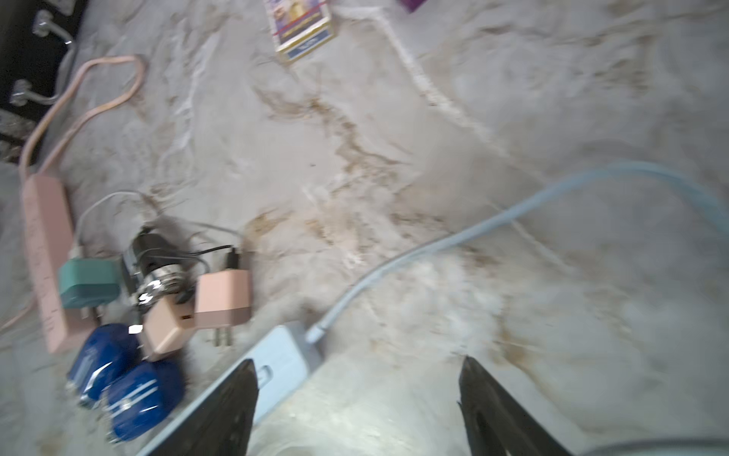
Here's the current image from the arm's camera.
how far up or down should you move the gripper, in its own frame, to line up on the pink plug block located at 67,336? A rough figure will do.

Down 5 inches.

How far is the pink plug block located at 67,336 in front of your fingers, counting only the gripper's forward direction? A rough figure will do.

5 inches.

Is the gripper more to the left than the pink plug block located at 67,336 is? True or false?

False.

